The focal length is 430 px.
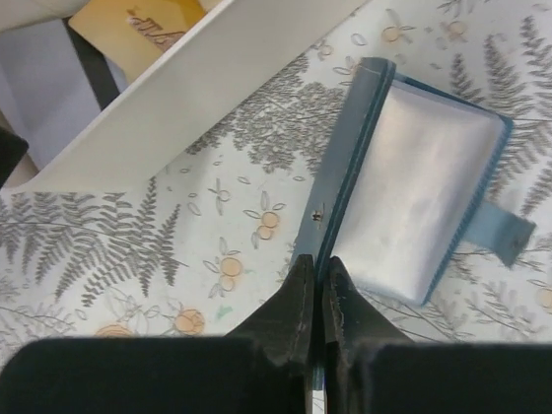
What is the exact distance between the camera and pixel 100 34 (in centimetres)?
23.8

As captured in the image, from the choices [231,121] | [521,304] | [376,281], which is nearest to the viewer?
[376,281]

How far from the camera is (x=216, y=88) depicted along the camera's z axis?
0.701 feet

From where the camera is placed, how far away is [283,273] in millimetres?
242

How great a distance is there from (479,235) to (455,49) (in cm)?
9.6

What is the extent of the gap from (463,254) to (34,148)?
225mm

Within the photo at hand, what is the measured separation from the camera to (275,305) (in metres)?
0.098

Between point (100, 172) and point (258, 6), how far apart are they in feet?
0.366

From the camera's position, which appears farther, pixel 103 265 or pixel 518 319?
pixel 103 265

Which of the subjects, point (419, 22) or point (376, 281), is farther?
point (419, 22)

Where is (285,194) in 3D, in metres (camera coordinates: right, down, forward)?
(0.006, -0.007, 0.241)

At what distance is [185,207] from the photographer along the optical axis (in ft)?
0.858

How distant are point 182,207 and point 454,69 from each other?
0.171 m

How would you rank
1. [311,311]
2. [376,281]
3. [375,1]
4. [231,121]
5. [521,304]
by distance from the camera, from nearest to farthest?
1. [311,311]
2. [376,281]
3. [521,304]
4. [375,1]
5. [231,121]

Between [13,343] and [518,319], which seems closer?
[518,319]

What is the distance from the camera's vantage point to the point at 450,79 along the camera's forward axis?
212 millimetres

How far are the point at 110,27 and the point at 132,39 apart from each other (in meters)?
0.014

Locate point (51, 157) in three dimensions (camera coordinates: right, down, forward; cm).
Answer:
(-11.2, -2.5, 22.8)

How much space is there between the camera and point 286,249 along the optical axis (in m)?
0.242

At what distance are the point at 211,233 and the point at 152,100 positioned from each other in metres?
0.091

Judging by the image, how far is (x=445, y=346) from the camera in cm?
3.2

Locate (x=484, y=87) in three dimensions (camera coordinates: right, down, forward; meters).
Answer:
(0.106, -0.061, 0.207)

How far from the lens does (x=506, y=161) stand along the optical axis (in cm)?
20.4
